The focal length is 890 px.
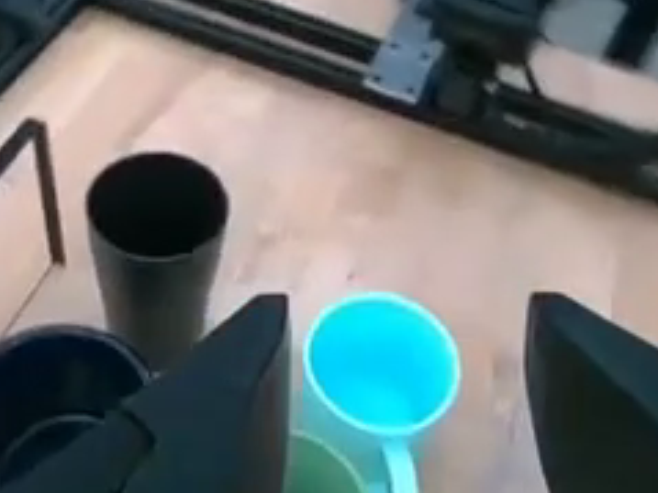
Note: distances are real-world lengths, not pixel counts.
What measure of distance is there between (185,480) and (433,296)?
0.636 m

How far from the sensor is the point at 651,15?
0.983 metres

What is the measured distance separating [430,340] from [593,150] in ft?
1.170

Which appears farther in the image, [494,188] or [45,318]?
[494,188]

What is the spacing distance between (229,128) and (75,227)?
0.169 meters

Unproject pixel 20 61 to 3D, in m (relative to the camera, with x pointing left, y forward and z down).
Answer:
(0.268, 0.764, -0.160)

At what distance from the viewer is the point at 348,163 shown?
0.767 m

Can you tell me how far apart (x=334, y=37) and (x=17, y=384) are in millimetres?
484

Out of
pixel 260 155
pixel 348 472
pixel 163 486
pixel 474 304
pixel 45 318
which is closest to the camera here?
pixel 163 486

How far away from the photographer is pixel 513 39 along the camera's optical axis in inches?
28.29

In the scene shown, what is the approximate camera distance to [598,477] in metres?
0.086

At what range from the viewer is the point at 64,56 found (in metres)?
0.795

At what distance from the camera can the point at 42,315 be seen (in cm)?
57.9

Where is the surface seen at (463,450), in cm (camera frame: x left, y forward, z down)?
(-8.4, 56.6, 12.6)

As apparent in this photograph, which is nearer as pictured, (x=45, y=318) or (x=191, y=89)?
(x=45, y=318)

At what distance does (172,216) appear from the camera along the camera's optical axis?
1.738ft

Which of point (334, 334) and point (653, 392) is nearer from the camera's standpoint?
point (653, 392)

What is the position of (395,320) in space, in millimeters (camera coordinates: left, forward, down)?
(-38, 518, 42)

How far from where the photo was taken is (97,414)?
0.526 meters

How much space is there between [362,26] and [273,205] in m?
0.252

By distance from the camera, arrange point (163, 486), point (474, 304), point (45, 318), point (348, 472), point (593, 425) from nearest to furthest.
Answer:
point (163, 486) → point (593, 425) → point (348, 472) → point (45, 318) → point (474, 304)

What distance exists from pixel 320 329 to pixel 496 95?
0.410 meters

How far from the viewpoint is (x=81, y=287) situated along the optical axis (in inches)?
23.43
